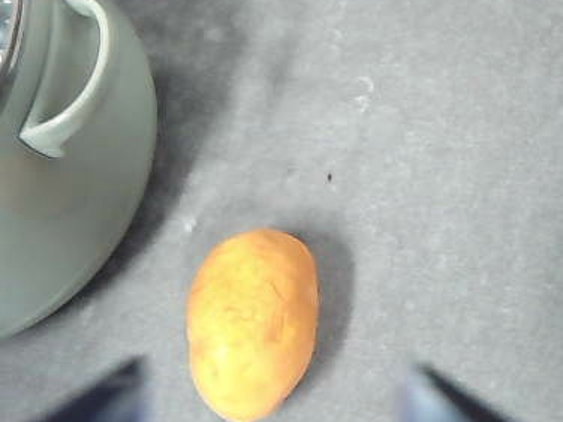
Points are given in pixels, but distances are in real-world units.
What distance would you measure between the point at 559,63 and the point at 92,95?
9.14 inches

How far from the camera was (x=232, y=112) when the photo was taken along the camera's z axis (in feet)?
1.342

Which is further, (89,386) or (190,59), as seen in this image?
(190,59)

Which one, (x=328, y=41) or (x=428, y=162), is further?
(x=328, y=41)

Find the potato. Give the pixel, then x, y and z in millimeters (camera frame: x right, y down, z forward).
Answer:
(252,325), at (-13, 51, 299)

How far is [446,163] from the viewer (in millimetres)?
354

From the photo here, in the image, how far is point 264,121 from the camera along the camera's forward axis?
39.9cm

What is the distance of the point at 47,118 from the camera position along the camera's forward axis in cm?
29.9

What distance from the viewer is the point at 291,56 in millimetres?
408

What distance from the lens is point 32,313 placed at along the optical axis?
1.189 feet

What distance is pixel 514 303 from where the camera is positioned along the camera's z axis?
1.055 ft

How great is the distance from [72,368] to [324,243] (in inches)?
6.51

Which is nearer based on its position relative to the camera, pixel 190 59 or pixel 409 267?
pixel 409 267

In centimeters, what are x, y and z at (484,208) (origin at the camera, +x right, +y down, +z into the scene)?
(10.2, -0.1, 34.0)

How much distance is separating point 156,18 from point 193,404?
0.826 feet

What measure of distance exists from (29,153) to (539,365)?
0.819 feet

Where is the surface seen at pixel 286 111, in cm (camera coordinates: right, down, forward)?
(0.3, -5.8, 39.7)

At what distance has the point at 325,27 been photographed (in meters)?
0.406
